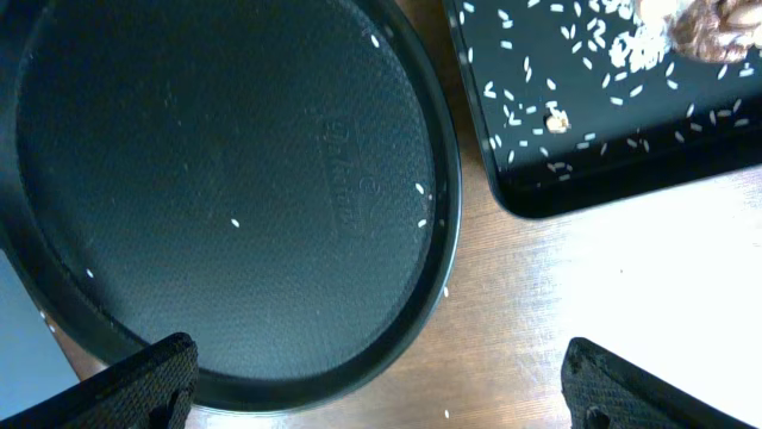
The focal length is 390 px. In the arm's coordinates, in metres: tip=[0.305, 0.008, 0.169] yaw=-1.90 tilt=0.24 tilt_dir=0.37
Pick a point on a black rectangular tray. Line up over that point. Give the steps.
Black rectangular tray: at (655, 149)
Spot straight below the gripper: (418, 202)
Error right in the image: about 0.141 m
Error up in the image: about 0.038 m
Image right, in the arm's axes = (cos(yaw), sin(yaw)) = (cos(-1.90), sin(-1.90)) = (-0.323, -0.946)
Image up, in the arm's axes = (-sin(yaw), cos(yaw)) = (0.946, -0.323)
Move = error right * image right + error up * image up = 0.141 * (-0.323, -0.946) + 0.038 * (0.946, -0.323) = (-0.010, -0.146) m
Target = tip + move = (0.305, 0.008) + (-0.010, -0.146) = (0.295, -0.138) m
Distance to move = sqrt((-0.010)^2 + (-0.146)^2) = 0.146 m
Lined up to begin with (within 0.02 m)? 0.146 >= 0.02, so no
